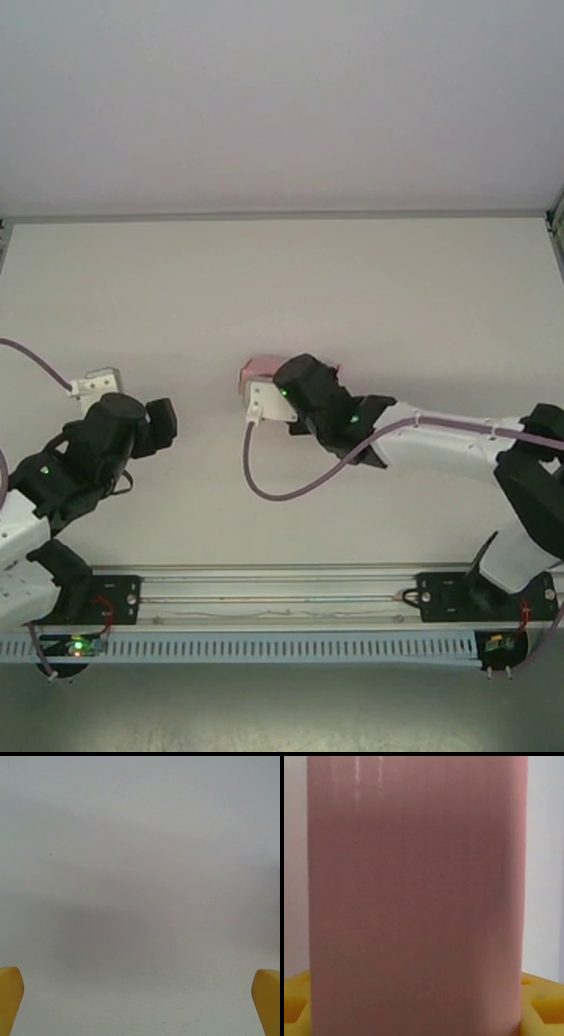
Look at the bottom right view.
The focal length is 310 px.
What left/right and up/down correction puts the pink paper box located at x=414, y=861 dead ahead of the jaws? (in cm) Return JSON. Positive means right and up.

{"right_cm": -0.1, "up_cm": 4.7}

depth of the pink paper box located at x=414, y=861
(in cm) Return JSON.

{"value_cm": 5.8}

